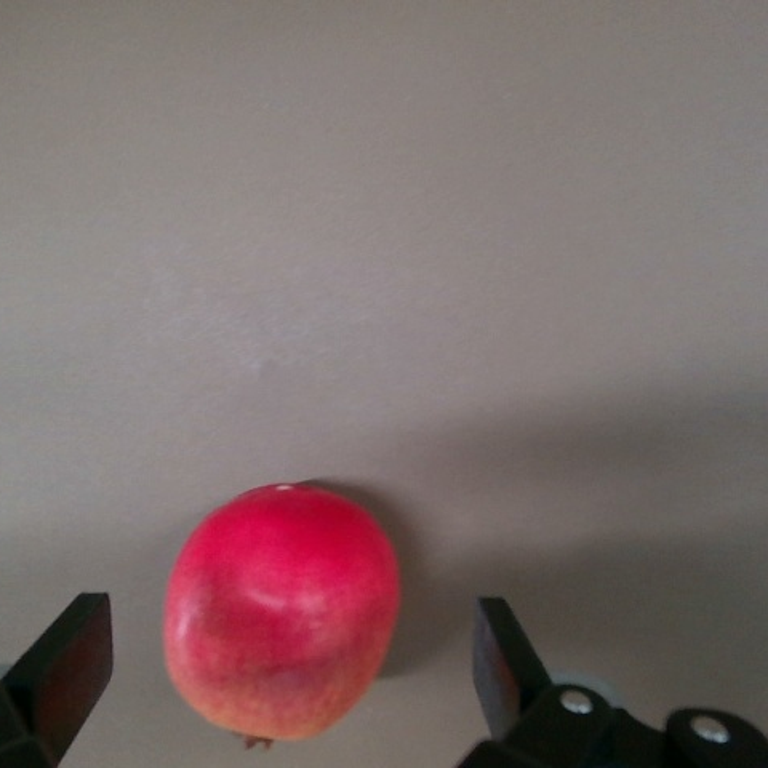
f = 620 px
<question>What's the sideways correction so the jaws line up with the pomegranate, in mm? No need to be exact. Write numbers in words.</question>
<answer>left five millimetres</answer>
